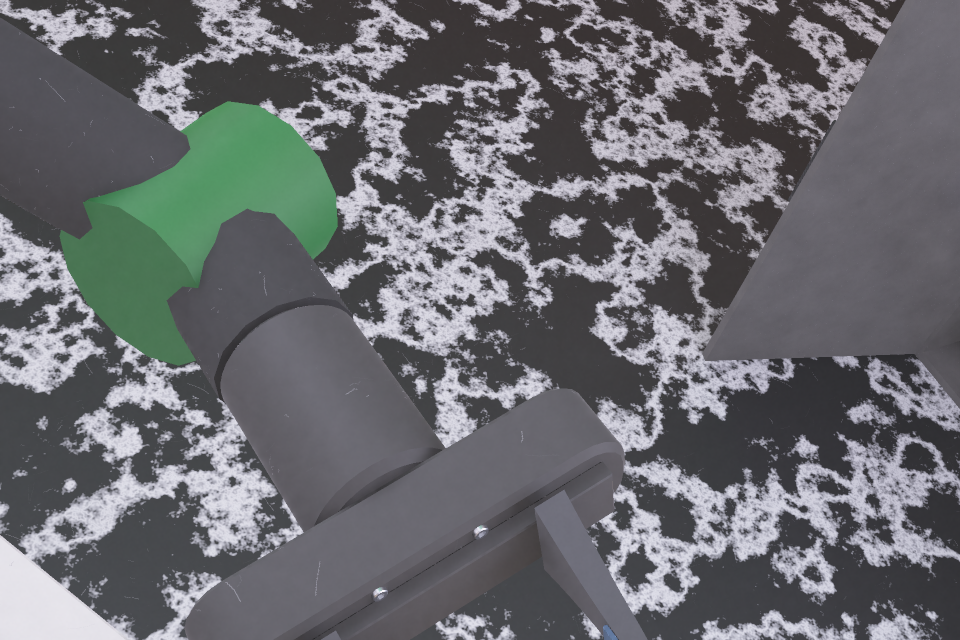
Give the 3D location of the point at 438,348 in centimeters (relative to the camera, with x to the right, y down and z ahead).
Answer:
(-5.7, 3.9, 176.6)

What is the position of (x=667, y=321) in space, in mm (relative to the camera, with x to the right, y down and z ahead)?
(278, 2, 1903)

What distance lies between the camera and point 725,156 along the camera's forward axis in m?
2.190

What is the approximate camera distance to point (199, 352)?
429mm

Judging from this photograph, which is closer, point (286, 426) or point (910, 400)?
point (286, 426)

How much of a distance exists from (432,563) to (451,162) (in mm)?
1679

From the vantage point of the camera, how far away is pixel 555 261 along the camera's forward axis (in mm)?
1930

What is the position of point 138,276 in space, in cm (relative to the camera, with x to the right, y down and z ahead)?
(-11.9, -1.5, 44.6)

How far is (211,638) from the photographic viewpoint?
0.360 meters

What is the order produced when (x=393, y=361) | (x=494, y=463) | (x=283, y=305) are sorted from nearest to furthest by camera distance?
1. (x=494, y=463)
2. (x=283, y=305)
3. (x=393, y=361)

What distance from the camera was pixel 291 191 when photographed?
464 millimetres

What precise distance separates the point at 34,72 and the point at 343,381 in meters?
0.150

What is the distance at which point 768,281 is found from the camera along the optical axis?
174.3 centimetres

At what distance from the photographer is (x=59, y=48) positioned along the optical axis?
1980 millimetres

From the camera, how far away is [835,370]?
1.918m

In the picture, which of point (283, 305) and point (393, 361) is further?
point (393, 361)

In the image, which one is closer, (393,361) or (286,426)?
(286,426)

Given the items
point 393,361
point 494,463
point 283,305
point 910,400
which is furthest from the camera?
point 910,400

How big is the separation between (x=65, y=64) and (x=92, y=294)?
0.083m

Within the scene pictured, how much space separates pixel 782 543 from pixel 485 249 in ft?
1.973

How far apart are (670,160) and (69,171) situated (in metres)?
1.790

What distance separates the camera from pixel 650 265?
197.2 centimetres

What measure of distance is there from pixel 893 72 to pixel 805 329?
484mm
